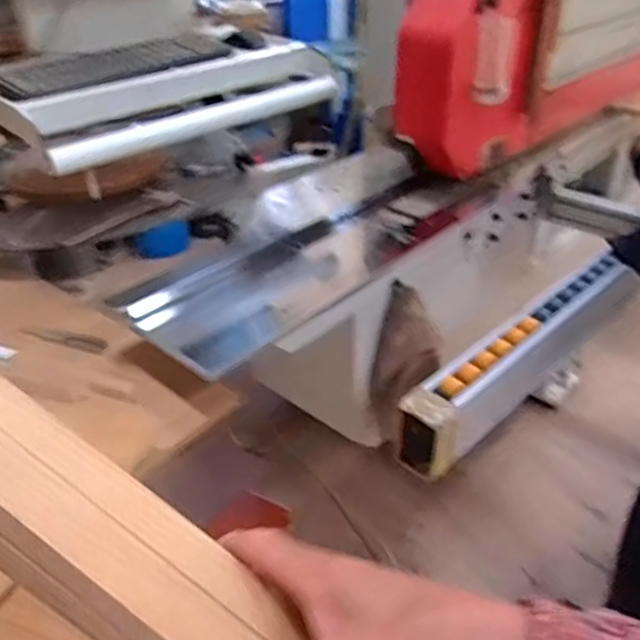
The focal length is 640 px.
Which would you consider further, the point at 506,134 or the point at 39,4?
the point at 506,134

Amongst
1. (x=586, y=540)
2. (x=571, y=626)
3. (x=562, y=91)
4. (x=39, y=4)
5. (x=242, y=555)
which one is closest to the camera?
(x=571, y=626)

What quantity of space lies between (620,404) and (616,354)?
0.493 feet

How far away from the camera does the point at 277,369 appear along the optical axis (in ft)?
4.178

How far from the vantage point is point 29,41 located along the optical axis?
44.13 inches

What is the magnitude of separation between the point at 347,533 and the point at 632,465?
2.543 ft

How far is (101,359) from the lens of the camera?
0.911 metres

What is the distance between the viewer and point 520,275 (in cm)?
147.1

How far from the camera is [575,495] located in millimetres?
1689

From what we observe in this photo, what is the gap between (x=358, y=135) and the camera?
1.608 meters

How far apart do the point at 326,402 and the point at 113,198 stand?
56.6 cm

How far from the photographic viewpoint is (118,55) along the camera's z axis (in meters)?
1.101

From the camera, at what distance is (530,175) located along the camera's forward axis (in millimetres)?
1348

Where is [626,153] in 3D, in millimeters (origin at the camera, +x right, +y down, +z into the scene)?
(819, -446, 1693)

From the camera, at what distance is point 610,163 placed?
5.594 ft

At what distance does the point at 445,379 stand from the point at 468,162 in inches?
21.58

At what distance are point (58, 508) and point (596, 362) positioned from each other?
192.0cm

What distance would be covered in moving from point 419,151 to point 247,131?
1685mm

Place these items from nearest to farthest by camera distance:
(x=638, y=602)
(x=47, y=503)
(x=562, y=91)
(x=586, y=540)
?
1. (x=47, y=503)
2. (x=638, y=602)
3. (x=586, y=540)
4. (x=562, y=91)

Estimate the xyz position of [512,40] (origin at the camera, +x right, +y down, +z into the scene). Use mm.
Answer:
(333, -483, 1081)

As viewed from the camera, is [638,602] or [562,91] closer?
[638,602]

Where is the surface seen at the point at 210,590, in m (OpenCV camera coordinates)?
(-0.056, 0.138, 0.335)

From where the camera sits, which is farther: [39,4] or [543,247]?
[543,247]
